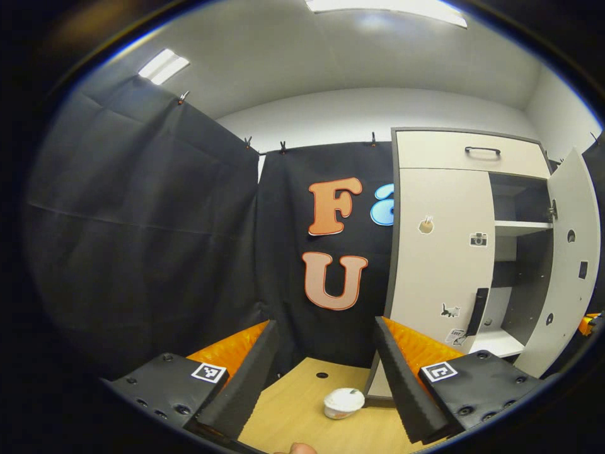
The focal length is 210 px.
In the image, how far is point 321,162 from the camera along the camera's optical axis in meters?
1.140

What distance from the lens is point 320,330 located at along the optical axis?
1022 millimetres

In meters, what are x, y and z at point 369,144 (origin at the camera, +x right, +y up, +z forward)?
(0.381, 0.556, 1.041)

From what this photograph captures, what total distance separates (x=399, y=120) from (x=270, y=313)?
203.0 cm

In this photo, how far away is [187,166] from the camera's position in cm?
73.0

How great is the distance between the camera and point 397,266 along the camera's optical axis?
0.443 meters

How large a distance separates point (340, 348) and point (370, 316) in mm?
313

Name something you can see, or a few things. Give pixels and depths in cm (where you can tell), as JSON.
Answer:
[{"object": "wooden table", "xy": [300, 409]}, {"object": "small white cup", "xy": [343, 402]}, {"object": "shoe cabinet", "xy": [438, 265], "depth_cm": 38.1}]

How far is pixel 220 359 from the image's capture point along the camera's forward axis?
0.281 feet

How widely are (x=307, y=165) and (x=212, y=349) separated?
1.194 m

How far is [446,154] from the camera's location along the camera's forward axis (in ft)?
1.323

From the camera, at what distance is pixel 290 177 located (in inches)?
47.57

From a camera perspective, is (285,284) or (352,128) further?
(352,128)

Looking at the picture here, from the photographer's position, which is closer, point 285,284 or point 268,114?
point 285,284

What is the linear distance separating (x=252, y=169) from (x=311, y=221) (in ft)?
1.732

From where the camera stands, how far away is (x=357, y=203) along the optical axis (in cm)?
100.9

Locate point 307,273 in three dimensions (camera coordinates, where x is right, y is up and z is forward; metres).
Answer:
(0.026, -0.293, 1.078)

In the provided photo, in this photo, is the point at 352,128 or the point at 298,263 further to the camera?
the point at 352,128
